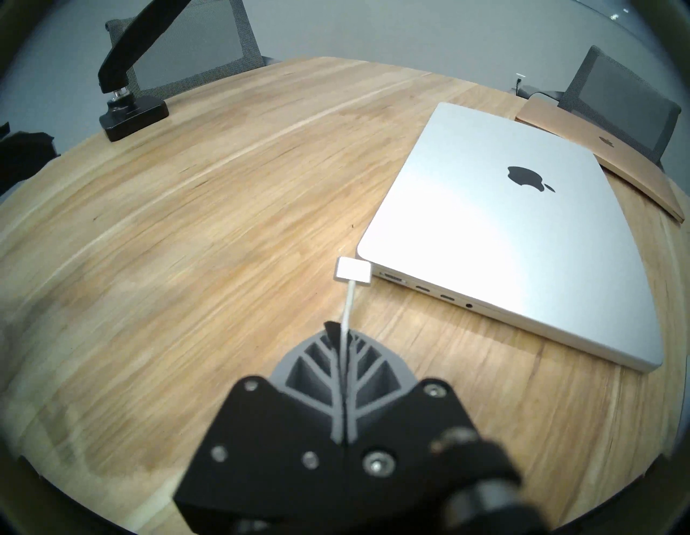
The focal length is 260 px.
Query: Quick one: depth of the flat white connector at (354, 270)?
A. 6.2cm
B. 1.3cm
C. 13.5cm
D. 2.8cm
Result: C
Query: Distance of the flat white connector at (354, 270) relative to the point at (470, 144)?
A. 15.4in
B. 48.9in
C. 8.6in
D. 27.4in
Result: C
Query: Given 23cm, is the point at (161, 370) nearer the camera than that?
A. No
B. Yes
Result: B
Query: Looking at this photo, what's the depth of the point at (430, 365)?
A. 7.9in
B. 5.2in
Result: B
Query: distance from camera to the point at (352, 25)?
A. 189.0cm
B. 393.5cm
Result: A
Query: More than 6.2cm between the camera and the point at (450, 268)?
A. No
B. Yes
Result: B
